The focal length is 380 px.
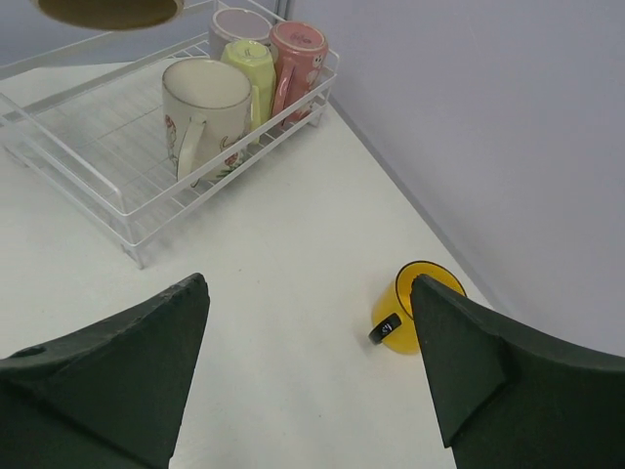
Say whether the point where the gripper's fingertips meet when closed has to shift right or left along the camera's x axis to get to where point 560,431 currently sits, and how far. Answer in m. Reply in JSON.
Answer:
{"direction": "right", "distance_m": 0.042}

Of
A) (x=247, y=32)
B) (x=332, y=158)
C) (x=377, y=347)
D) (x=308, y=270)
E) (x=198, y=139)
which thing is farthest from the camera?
(x=332, y=158)

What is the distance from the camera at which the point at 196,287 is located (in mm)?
134

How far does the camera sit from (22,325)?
1.264 ft

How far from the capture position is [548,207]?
46.9cm

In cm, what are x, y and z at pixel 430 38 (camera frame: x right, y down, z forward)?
(16.7, -28.6, 54.2)

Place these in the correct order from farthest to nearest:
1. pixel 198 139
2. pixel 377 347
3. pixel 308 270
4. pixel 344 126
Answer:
1. pixel 344 126
2. pixel 308 270
3. pixel 377 347
4. pixel 198 139

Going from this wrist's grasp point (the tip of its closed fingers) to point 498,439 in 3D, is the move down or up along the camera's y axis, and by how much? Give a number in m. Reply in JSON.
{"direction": "down", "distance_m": 0.026}

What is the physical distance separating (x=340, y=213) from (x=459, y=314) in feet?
1.56

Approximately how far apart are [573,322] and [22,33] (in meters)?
0.94

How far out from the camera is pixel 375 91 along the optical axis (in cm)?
66.7

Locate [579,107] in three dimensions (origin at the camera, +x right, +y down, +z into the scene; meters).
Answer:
(0.289, -0.141, 0.409)

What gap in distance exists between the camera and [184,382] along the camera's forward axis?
12.1 cm

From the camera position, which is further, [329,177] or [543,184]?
[329,177]

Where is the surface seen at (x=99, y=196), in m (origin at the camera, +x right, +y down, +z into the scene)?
(-0.217, -0.041, 0.382)

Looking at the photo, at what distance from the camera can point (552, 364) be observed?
0.06 metres

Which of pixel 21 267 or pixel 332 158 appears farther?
pixel 332 158

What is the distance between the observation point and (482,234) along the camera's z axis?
1.848ft

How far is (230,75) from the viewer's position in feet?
1.48

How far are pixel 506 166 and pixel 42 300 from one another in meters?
0.58

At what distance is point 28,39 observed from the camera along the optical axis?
636 millimetres

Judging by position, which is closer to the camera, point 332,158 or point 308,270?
point 308,270

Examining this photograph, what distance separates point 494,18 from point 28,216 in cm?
61.4

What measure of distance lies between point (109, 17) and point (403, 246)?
0.44 meters

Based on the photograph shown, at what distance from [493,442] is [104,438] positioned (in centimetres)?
8.3

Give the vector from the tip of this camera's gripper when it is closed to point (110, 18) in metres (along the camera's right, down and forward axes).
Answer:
(-0.139, -0.169, 0.111)

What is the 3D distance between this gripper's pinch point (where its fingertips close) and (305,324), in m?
0.32
